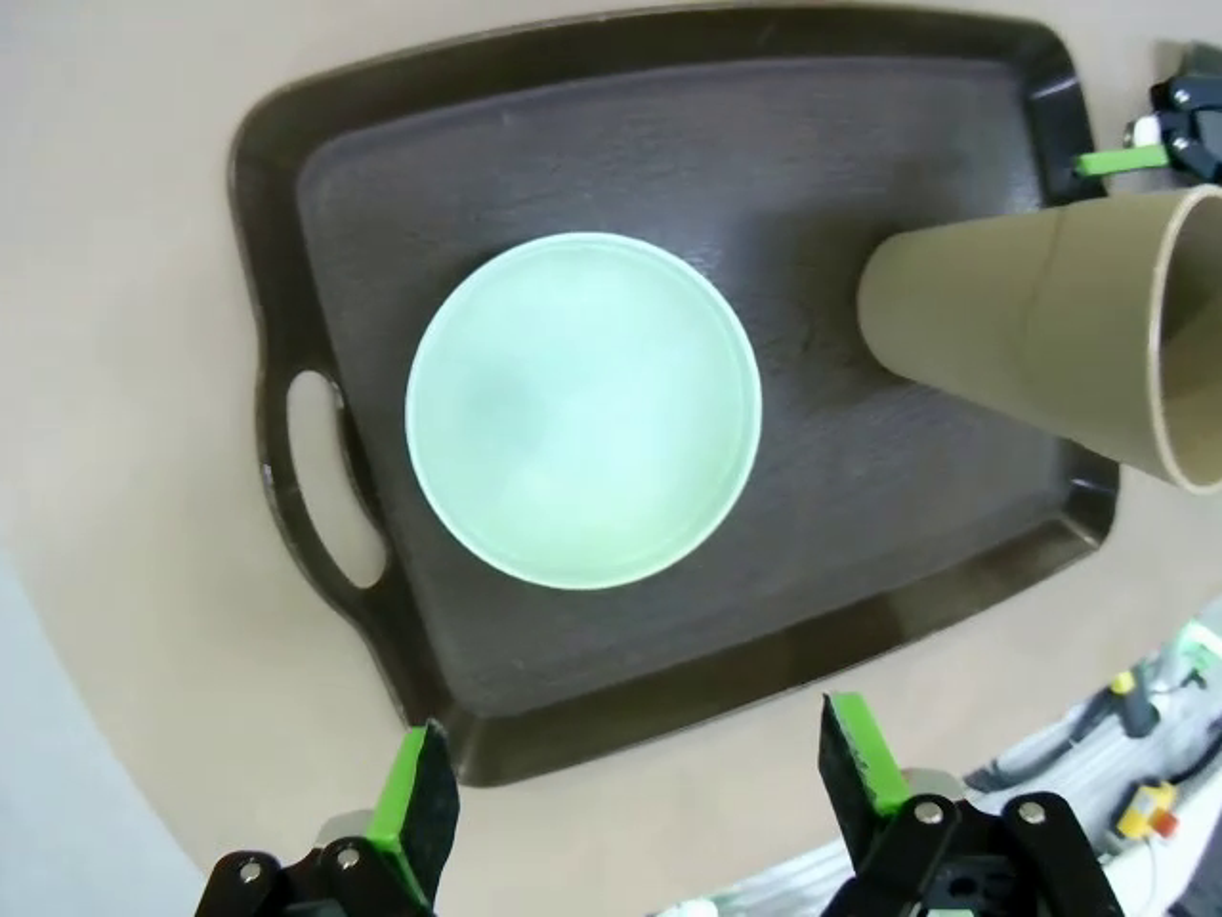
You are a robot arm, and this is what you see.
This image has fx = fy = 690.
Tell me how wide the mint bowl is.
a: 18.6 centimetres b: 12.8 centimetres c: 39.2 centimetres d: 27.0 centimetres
b
